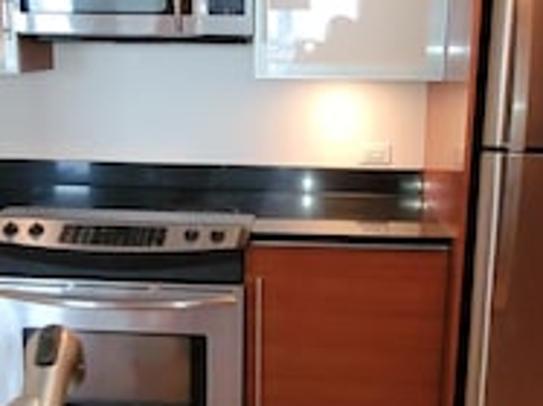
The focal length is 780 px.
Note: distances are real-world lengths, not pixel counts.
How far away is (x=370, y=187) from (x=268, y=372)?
783 mm

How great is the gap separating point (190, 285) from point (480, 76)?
1024mm

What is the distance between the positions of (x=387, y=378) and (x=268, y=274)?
0.48 meters

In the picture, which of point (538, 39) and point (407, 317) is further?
point (407, 317)

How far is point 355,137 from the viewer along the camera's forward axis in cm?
275

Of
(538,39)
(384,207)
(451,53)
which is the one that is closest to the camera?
(538,39)

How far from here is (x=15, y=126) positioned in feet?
9.39

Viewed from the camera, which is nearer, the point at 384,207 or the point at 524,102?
the point at 524,102

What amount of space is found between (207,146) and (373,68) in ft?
2.31

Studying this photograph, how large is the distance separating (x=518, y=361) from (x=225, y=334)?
2.77 ft

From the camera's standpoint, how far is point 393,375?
7.72 feet

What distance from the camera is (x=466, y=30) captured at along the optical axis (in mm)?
2085

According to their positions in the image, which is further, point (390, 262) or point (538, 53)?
point (390, 262)

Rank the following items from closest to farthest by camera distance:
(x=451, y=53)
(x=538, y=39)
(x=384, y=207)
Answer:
1. (x=538, y=39)
2. (x=451, y=53)
3. (x=384, y=207)

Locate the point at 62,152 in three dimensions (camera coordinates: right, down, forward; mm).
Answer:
(-766, -187, 2875)

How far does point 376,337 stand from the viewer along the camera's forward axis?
92.3 inches

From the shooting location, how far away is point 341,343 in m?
2.36

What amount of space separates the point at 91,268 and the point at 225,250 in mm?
409

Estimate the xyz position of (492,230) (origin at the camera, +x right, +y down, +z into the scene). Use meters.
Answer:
(0.59, 0.07, 2.05)

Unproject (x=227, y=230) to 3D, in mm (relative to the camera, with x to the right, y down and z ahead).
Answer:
(-127, 82, 2328)

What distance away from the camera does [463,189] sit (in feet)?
6.96

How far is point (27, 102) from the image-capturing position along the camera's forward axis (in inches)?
112

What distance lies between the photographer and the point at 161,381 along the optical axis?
2417 millimetres
